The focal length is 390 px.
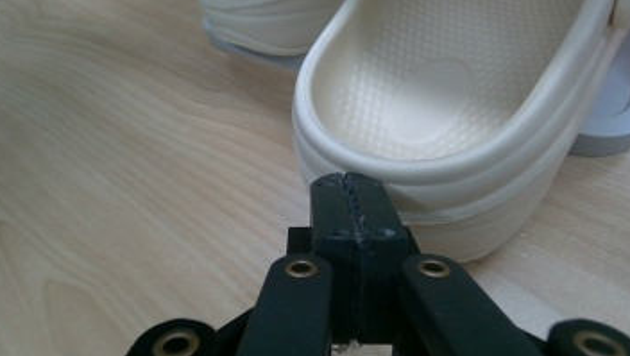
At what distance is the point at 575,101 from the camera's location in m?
0.099

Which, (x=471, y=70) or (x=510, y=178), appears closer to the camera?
(x=510, y=178)

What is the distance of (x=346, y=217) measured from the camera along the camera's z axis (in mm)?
85

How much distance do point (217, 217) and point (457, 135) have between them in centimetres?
10.8

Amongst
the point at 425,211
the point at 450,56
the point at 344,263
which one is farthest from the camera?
the point at 450,56

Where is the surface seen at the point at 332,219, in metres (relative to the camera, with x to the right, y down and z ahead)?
(0.004, 0.009, 0.084)

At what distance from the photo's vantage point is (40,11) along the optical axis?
0.332 m

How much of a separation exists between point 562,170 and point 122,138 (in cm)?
21.9

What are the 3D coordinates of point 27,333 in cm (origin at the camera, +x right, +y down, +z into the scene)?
(-12.6, 6.8, 16.6)

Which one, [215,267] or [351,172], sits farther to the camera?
[215,267]

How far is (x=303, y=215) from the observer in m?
0.169

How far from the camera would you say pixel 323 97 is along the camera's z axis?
147 millimetres

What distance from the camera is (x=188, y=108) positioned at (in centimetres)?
22.2

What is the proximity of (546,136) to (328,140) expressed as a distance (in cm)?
5.7

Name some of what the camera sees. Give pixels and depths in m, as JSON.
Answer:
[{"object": "cream slipper", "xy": [434, 86], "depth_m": 0.155}]

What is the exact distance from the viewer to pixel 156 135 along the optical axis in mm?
216

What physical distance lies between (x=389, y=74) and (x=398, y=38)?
1.6 cm

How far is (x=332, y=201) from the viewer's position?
0.303 feet
